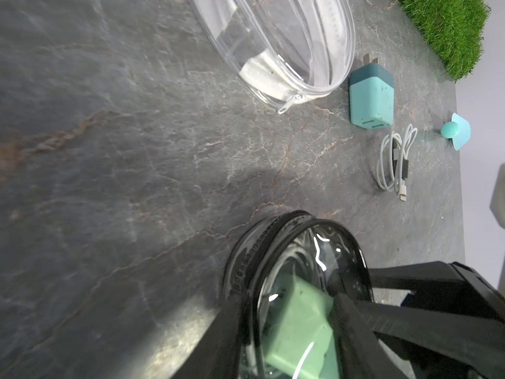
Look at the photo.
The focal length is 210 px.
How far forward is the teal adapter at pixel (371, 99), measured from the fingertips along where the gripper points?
approx. 133 millimeters
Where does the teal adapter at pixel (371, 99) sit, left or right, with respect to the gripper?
right
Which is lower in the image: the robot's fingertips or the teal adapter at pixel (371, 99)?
the robot's fingertips
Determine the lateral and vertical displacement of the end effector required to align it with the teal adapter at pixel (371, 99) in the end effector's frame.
right: 75 millimeters / up: 68 millimeters
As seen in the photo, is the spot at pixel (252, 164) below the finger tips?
no
